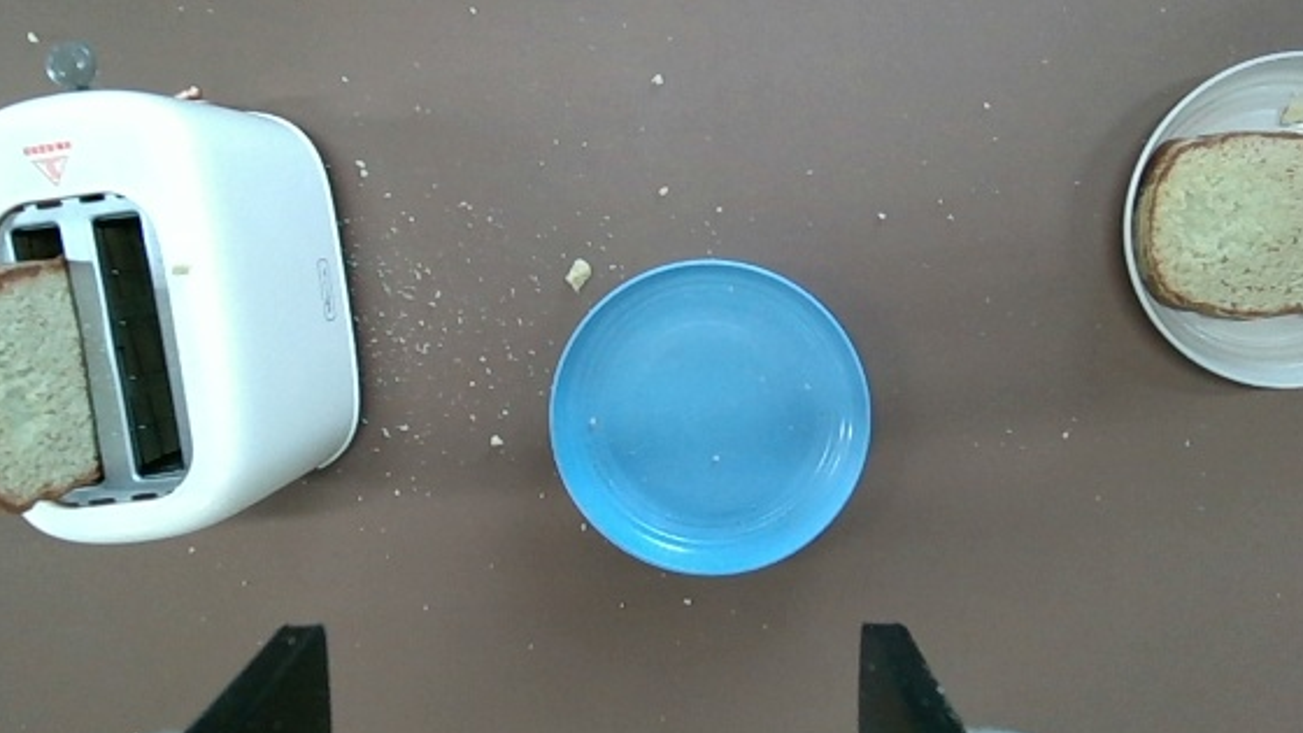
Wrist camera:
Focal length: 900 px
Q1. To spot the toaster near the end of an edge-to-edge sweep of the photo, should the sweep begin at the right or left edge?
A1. Right.

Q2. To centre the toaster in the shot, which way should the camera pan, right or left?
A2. Left.

